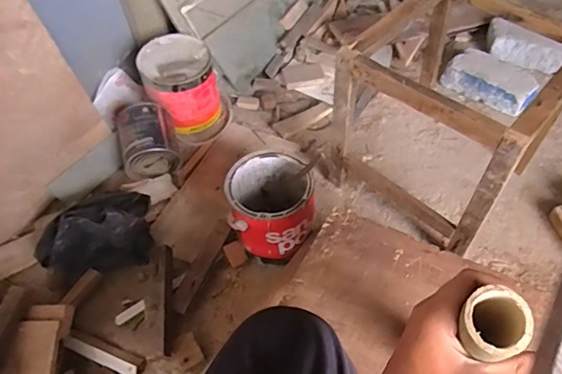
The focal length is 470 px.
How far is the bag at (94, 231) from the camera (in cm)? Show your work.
Edge pixels: (34, 253), (149, 223)
Real size ≈ 21.0 cm
Apparent size = √((149 − 34)² + (253 − 223)²) = 119 px
Depth = focal length × real size / apparent size = 470 × 21.0 / 119 = 82.9 cm
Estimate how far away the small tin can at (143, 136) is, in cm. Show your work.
Edge pixels: (139, 102), (155, 177)
Real size ≈ 15.8 cm
Apparent size = √((155 − 139)² + (177 − 102)²) = 77 px
Depth = focal length × real size / apparent size = 470 × 15.8 / 77 = 96.4 cm
